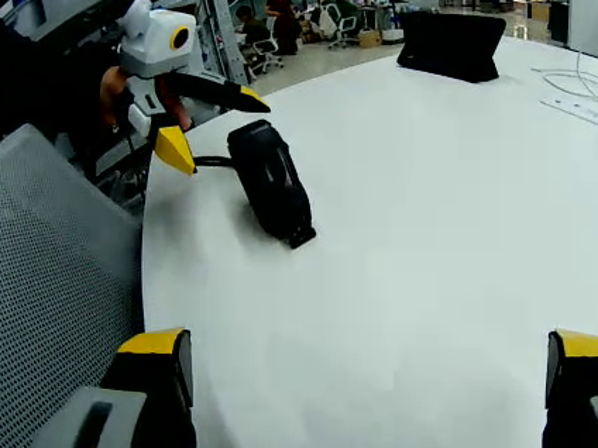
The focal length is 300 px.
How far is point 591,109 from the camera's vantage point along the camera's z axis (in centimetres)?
27.1

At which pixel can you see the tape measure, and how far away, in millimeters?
(268,179), 227 millimeters

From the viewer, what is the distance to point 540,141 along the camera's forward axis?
0.251 metres

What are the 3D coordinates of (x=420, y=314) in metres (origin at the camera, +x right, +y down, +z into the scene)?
(0.072, 0.057, 0.167)

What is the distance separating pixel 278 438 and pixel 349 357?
66 millimetres

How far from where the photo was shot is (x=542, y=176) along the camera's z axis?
21.4 centimetres

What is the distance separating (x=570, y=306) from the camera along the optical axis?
0.126m

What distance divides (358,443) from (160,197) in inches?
14.43

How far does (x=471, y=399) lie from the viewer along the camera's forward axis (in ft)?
0.389

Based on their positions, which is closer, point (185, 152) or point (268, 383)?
point (268, 383)

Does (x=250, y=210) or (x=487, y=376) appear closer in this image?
(x=487, y=376)

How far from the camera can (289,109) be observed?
496 mm

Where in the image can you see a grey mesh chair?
(10, 274)

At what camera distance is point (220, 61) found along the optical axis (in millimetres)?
1391

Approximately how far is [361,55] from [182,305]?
4.286 metres

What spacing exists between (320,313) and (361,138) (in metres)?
0.236

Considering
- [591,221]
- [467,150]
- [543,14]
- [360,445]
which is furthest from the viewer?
[543,14]

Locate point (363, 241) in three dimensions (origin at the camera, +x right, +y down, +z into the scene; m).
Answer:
(0.049, 0.014, 0.226)

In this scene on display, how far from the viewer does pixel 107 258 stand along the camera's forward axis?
0.913ft
